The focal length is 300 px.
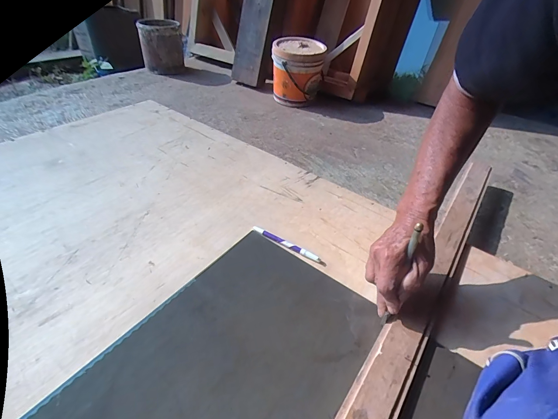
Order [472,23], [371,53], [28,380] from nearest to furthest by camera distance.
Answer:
[472,23], [28,380], [371,53]

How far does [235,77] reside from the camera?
1.306 metres

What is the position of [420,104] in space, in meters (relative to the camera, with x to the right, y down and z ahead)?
(0.564, -0.419, 1.189)

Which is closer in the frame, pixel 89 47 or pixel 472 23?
pixel 472 23

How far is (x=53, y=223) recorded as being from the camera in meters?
0.559

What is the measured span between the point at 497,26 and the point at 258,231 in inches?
17.18

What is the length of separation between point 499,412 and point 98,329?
456 millimetres

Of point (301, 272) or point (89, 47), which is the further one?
point (89, 47)

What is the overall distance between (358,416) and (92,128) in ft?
2.978

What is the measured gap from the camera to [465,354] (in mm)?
420

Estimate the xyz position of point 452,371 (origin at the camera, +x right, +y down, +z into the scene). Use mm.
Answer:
(234, 217, 401)

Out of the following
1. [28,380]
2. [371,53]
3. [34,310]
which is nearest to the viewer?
[28,380]

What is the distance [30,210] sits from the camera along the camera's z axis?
0.581m

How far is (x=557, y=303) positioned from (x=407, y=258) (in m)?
0.303

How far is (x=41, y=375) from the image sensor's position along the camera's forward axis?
371 millimetres

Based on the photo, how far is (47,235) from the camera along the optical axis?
0.537 meters

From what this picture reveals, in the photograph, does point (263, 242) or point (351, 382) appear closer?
point (351, 382)

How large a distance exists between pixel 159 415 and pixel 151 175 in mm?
492

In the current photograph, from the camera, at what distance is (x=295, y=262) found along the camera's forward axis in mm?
525

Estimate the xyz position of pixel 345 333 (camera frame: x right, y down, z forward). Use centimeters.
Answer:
(9.7, 18.0, 43.5)

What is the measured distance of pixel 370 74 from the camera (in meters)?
1.211

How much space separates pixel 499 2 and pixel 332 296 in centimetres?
40.5

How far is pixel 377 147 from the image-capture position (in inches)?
37.30
